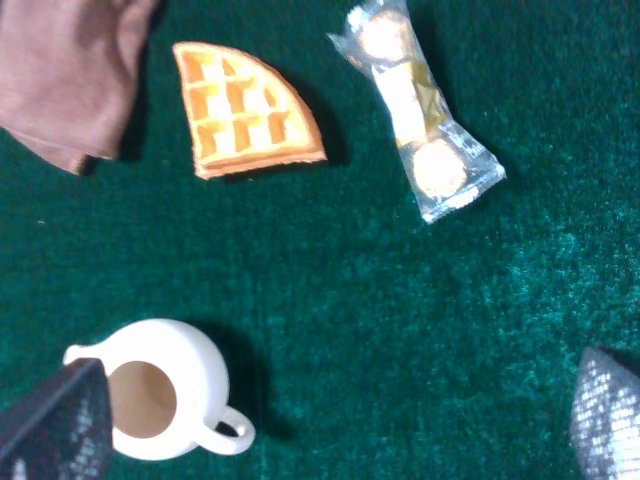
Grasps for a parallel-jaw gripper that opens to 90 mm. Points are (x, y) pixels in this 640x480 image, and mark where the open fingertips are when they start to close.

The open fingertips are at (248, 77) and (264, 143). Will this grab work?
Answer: No

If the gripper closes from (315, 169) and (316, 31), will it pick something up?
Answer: No

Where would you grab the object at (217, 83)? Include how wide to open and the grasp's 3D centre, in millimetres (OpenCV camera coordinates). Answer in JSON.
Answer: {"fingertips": [[250, 48], [260, 180]], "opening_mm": 85, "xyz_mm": [-44, -83, 401]}

